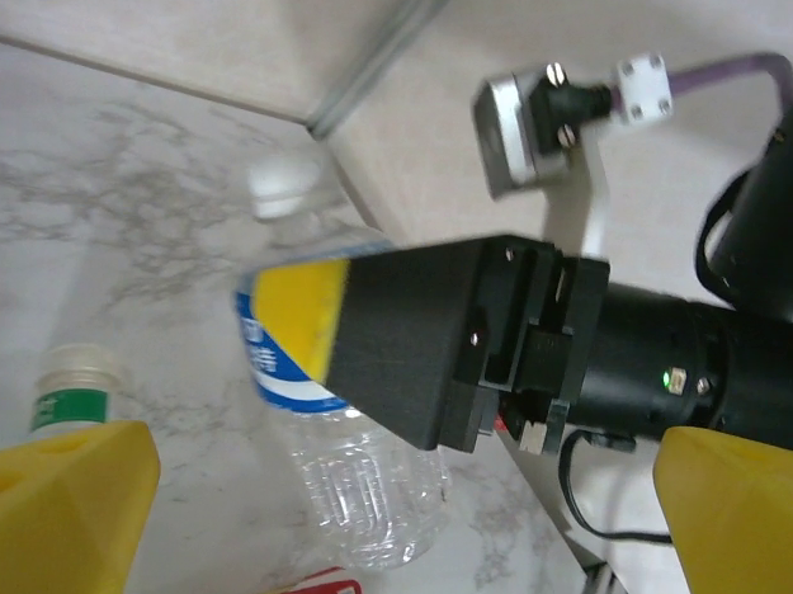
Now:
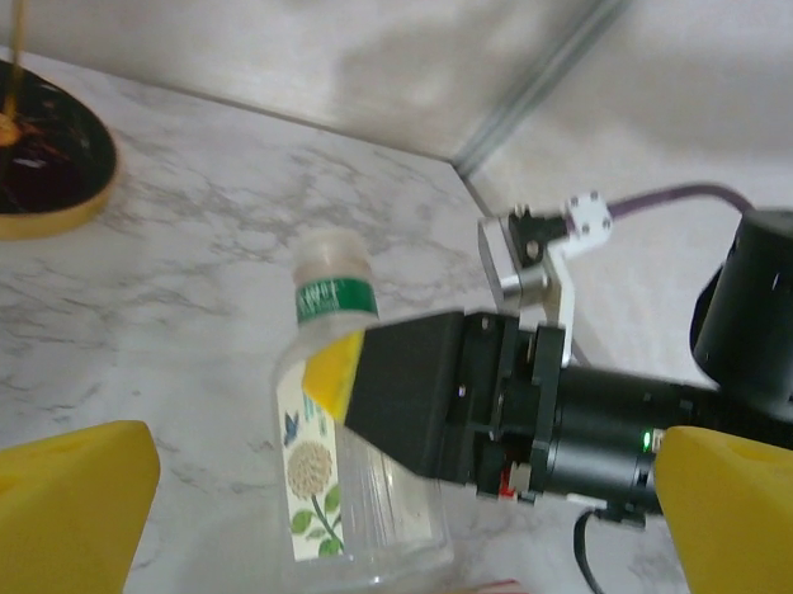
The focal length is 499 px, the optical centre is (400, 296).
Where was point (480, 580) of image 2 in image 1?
[309, 569]
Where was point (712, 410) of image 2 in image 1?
moved
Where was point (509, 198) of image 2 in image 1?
[366, 163]
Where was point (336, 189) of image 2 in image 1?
[160, 153]
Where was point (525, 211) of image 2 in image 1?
moved
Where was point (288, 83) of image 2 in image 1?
[92, 22]
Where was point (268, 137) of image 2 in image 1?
[68, 88]
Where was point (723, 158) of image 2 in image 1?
hidden
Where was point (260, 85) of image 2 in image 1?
[53, 22]
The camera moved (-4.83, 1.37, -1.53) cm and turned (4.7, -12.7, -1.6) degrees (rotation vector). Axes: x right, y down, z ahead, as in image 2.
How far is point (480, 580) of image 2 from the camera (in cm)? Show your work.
Same point in image 1: (309, 569)
Lens distortion: small
Corrected for the turn = (309, 569) rotated by (-4.7, 12.7, 1.6) degrees = (411, 618)
Parallax in x = 411 - 480 = -69 px
Pixels from centre = 411 - 400 = 11 px
Depth = (focal length * move right - pixels from centre * move ahead) / parallax = (499 * (-4.83) - 11 * (-1.53)) / (-69) = (-2410.17 - (-16.83)) / (-69) = -2393.34 / (-69) = 34.7 cm
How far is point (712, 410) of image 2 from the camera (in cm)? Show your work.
Same point in image 1: it moved, so can't triangulate
Depth ~ 18.4 cm
